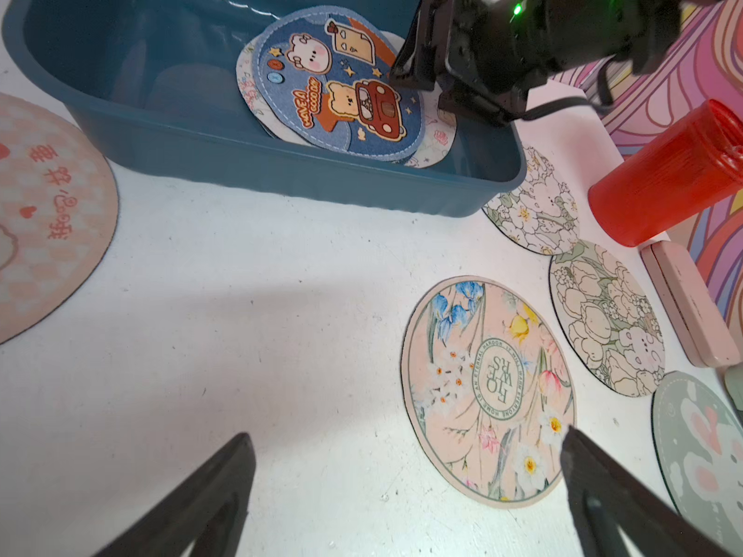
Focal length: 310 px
Is the blue bear-and-cake coaster at (323,56) currently to the left of your hand? Yes or no? yes
Which way along the image's horizontal axis does the pink floral coaster at (487,385) need to go to meet the blue bear-and-cake coaster at (323,56)? Reply with left or right. left
Relative to the photo, should the pink floral coaster at (487,385) be pushed down or up so it arrives at the blue bear-and-cake coaster at (323,56)? up
